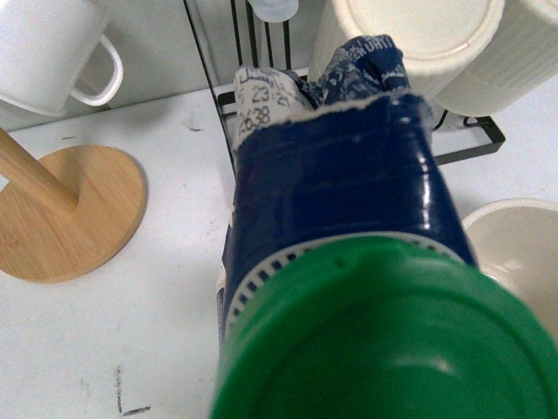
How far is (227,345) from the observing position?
0.060m

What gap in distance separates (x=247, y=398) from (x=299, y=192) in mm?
37

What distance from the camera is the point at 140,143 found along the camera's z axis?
32.6cm

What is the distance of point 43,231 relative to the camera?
0.271 meters

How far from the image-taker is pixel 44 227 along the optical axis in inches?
10.73

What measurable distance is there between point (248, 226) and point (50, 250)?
26.5cm

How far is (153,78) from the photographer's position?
1.059 ft

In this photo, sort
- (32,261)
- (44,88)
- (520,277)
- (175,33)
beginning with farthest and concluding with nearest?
(175,33)
(32,261)
(520,277)
(44,88)

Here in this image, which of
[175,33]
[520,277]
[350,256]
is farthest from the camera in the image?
[175,33]

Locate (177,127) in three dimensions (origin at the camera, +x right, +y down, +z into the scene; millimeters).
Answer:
(-98, -85, 335)

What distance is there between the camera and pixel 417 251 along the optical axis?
0.063 meters

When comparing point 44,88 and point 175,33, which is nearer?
point 44,88

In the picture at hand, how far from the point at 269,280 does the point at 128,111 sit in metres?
0.347

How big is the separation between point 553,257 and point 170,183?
276mm

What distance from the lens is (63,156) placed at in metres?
0.306

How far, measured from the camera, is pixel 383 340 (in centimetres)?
6.4

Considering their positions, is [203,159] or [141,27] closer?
[141,27]

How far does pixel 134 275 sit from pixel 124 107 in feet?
0.607

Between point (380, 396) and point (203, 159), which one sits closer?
point (380, 396)

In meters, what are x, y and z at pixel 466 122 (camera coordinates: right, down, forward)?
(0.167, -0.082, 0.307)

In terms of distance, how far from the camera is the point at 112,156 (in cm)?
30.4

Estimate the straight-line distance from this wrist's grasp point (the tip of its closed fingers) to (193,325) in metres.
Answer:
0.166

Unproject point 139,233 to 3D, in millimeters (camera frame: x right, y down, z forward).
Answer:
(-113, 15, 280)

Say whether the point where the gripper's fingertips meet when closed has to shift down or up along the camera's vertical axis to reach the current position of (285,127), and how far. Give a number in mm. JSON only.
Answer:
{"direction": "up", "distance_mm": 36}

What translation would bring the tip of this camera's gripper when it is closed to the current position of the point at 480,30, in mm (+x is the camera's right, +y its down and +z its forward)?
(77, -100, 45)

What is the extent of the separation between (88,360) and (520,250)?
28.7 cm

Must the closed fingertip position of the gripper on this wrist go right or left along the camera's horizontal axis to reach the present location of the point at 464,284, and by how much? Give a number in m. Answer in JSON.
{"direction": "right", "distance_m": 0.025}
